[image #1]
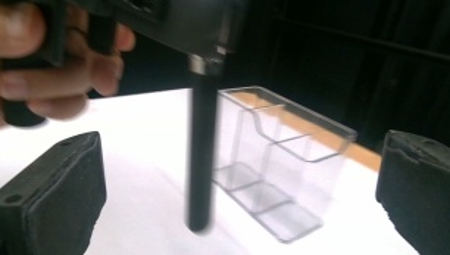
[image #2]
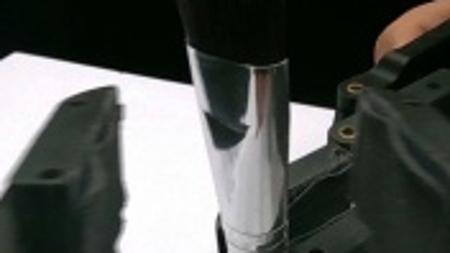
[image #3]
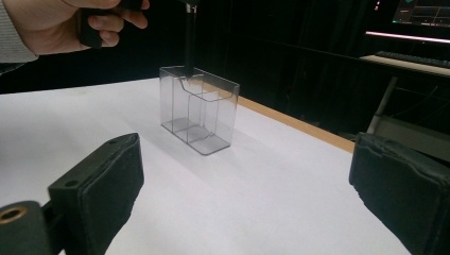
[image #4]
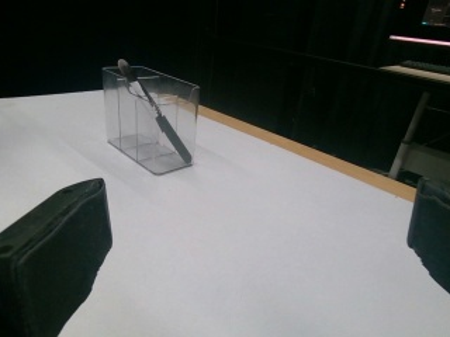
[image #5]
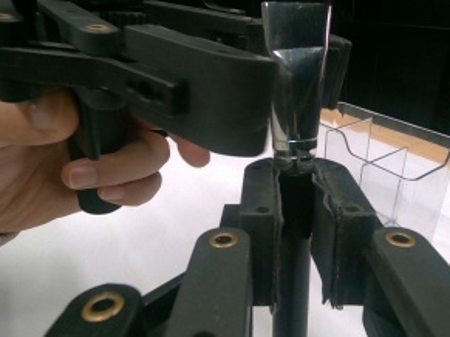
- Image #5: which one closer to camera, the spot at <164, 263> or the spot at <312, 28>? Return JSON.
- {"result": "spot at <312, 28>"}
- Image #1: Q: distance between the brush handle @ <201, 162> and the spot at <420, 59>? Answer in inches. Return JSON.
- {"result_in": 46.3}
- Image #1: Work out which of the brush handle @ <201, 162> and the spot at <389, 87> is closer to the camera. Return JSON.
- {"result": "brush handle @ <201, 162>"}
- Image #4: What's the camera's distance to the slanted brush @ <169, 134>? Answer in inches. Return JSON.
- {"result_in": 13.8}
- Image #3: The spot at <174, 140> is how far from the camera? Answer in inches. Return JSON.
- {"result_in": 14.6}
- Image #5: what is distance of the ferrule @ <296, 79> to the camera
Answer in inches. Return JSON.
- {"result_in": 3.0}
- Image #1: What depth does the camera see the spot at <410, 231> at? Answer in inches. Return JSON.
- {"result_in": 3.3}
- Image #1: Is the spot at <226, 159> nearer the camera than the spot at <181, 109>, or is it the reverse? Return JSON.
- {"result": "spot at <226, 159>"}
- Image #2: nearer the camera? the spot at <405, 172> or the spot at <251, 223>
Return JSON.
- {"result": "spot at <405, 172>"}
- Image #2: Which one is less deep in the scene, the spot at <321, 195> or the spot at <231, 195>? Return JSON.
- {"result": "spot at <231, 195>"}
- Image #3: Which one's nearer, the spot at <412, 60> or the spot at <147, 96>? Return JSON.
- {"result": "spot at <147, 96>"}
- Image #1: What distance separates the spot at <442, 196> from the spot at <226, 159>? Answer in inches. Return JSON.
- {"result_in": 10.4}
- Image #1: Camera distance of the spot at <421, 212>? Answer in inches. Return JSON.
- {"result_in": 3.1}
